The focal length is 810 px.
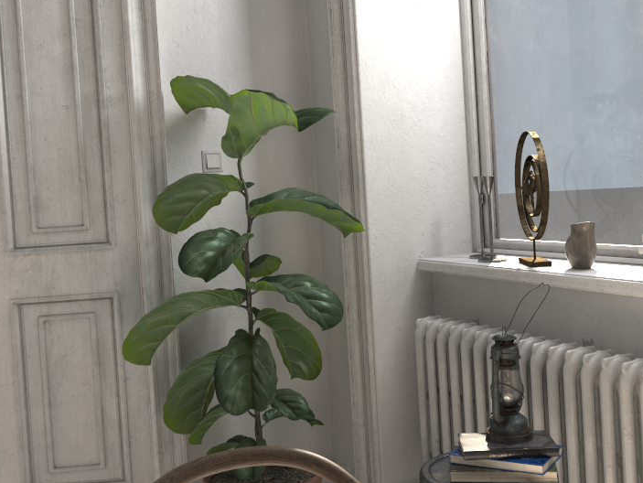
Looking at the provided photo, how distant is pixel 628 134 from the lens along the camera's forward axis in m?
2.46

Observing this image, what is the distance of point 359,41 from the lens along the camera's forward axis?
282cm

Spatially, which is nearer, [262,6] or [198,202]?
[198,202]

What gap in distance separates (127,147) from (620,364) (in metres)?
1.75

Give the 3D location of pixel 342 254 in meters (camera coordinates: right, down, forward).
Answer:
(0.08, 0.05, 2.95)

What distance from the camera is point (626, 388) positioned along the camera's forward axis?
2036 mm

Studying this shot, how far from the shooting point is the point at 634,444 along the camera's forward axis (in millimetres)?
2045

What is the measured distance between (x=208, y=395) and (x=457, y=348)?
92 cm

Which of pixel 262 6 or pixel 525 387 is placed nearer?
pixel 525 387

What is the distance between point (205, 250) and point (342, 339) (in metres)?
0.86

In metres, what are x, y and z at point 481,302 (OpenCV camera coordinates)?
(0.55, 0.21, 2.78)

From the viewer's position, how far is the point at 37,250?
9.31 feet

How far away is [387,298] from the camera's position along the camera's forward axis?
2919 mm

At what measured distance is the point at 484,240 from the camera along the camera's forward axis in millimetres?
3072

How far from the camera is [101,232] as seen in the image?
2868 mm

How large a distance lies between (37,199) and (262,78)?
934mm

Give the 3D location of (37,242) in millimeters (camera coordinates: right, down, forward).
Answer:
(-1003, 4, 2850)

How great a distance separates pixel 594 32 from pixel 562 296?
0.84 meters

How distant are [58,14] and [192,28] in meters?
0.47

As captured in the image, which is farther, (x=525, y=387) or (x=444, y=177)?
(x=444, y=177)

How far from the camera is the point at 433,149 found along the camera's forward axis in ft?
9.82

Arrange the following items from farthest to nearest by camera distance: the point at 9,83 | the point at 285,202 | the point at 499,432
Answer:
the point at 9,83
the point at 285,202
the point at 499,432

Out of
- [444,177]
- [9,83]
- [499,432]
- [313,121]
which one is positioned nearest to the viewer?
[499,432]
